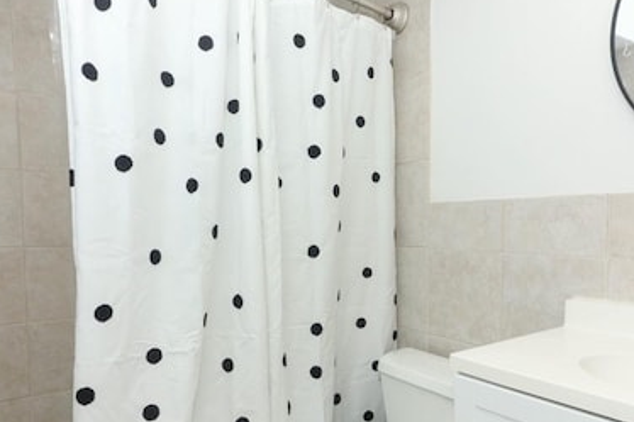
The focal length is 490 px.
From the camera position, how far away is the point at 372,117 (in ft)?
5.64

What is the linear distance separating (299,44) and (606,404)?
1219 mm

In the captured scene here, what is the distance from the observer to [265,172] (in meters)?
1.38

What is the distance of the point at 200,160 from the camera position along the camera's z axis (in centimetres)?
129

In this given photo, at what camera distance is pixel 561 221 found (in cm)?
127

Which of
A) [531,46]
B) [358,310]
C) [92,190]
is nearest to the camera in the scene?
[92,190]

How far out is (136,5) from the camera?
4.01 feet

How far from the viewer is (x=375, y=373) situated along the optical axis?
65.9 inches

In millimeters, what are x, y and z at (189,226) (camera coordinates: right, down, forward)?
(-321, 43, 1259)

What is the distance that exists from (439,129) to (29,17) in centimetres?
156

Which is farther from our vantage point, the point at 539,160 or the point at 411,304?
the point at 411,304

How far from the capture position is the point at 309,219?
4.94 ft

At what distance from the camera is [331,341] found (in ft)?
5.05

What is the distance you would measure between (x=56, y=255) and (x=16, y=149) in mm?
408

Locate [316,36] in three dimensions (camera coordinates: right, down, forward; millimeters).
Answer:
(1, -513, 1518)

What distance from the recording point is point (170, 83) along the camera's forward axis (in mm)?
1283

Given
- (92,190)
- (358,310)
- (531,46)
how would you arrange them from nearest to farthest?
(92,190) → (531,46) → (358,310)

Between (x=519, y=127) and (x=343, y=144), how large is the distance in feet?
1.77

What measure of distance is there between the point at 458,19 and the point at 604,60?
0.50 meters

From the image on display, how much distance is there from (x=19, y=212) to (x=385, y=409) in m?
1.50

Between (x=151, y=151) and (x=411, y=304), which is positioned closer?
(x=151, y=151)

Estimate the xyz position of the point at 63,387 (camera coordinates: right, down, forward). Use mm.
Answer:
(-986, 693, 1903)

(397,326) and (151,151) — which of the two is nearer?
(151,151)
